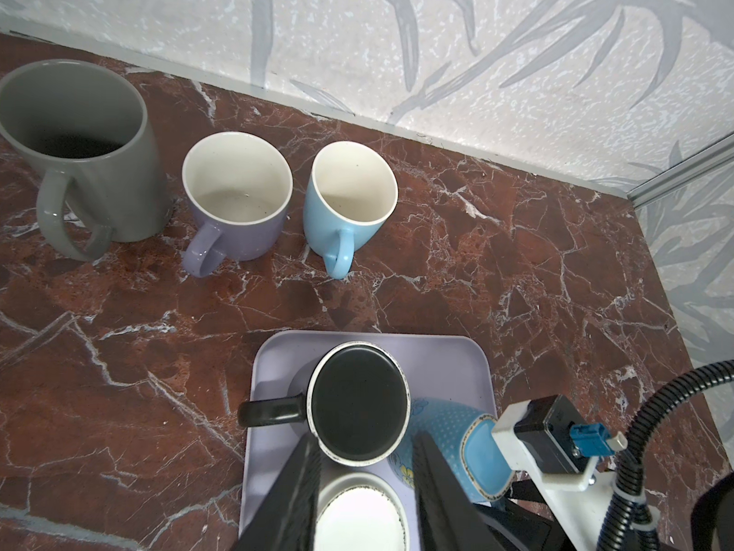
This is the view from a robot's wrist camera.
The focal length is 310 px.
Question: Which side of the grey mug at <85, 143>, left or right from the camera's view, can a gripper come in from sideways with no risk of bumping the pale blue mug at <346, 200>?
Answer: left

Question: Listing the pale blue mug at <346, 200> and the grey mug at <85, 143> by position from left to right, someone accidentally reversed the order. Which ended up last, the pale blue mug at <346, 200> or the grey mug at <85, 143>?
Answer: the grey mug

